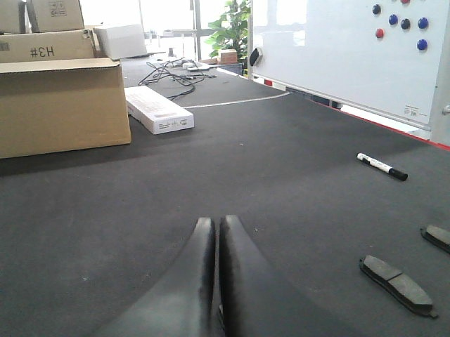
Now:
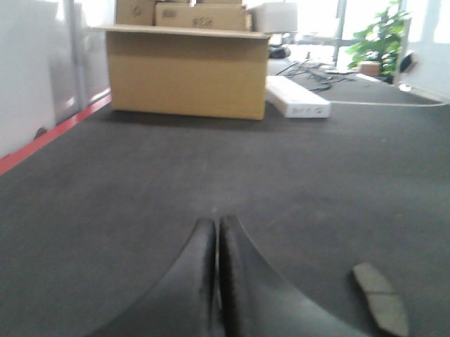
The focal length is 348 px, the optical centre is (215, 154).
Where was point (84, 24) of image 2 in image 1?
out of view
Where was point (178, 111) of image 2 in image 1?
[34, 151]
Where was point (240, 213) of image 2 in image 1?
[114, 271]
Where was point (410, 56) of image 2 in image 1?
[257, 50]
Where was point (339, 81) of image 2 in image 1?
[201, 80]
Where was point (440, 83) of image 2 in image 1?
[283, 73]
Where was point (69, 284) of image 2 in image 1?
out of view
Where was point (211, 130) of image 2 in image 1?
[76, 169]
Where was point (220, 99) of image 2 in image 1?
[80, 130]
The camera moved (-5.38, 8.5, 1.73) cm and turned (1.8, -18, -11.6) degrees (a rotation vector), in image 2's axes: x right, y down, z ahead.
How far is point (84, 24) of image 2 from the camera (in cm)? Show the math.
Match in image 1: out of view, so can't triangulate
Depth by eye ~ 113.1 cm
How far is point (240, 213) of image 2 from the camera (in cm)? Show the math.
Match in image 1: (114, 271)
Lens distortion: small
Corrected for the turn = (114, 271) rotated by (-1.8, 18, 11.6) degrees = (203, 266)
Shift in y = 266 - 213 = 53 px
Pixels from centre = 266 - 154 = 112 px
Depth = (focal length * move down - pixels from centre * move ahead) / shift = (348 * 8.5 - 112 * 1.73) / 53 = (2958 - 193.76) / 53 = 2764.24 / 53 = 52.2 cm
